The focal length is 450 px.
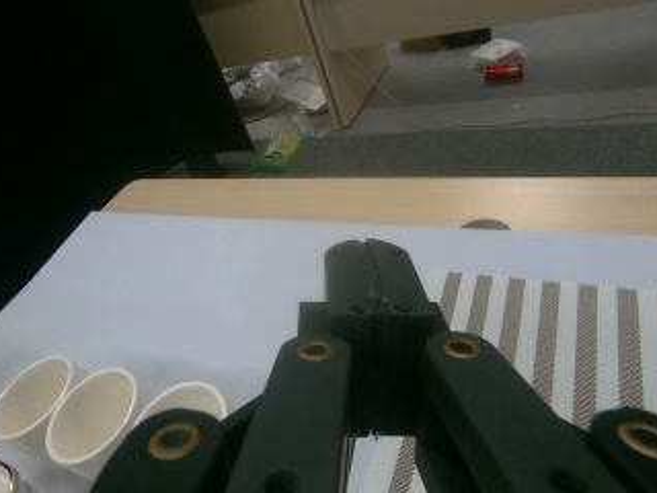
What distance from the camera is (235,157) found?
6.488ft

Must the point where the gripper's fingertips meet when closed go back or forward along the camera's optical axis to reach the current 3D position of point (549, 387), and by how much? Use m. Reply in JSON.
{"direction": "forward", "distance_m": 0.156}

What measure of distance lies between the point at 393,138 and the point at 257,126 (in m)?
0.76

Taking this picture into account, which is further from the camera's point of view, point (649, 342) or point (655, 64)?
point (655, 64)

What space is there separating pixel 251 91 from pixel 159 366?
7.159ft

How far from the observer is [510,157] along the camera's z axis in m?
1.46

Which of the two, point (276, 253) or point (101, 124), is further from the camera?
point (101, 124)

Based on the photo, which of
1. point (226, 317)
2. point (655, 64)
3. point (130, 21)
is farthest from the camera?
point (655, 64)

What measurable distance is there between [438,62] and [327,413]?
2.26m

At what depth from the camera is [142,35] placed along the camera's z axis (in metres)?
1.41

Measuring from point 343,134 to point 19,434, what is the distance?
1.72 m

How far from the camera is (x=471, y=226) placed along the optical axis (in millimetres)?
402

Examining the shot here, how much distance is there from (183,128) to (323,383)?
176.0 centimetres

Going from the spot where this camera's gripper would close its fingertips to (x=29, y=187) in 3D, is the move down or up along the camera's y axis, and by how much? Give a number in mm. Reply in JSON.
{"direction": "up", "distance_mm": 168}

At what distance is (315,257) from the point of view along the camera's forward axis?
411mm

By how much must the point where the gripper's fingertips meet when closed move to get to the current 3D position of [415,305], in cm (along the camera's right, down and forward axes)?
(0.9, 0.4, -3.0)

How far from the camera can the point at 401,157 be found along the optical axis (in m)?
1.64

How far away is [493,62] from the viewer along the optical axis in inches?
72.99

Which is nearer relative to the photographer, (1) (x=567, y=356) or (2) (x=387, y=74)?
(1) (x=567, y=356)

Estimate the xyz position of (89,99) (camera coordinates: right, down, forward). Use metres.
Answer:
(-0.754, -0.462, 1.388)

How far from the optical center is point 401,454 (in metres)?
0.27

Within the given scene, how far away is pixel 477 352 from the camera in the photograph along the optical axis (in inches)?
2.78

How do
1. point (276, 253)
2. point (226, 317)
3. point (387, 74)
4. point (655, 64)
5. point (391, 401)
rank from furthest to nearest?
point (387, 74) > point (655, 64) > point (276, 253) > point (226, 317) > point (391, 401)

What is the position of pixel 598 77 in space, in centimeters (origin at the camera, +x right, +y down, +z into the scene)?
(98.1, -61.6, 162.7)

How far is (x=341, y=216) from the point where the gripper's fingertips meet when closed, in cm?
35.5

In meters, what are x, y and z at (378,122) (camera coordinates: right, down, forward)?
(0.208, -0.516, 1.862)

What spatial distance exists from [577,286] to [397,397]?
0.28 m
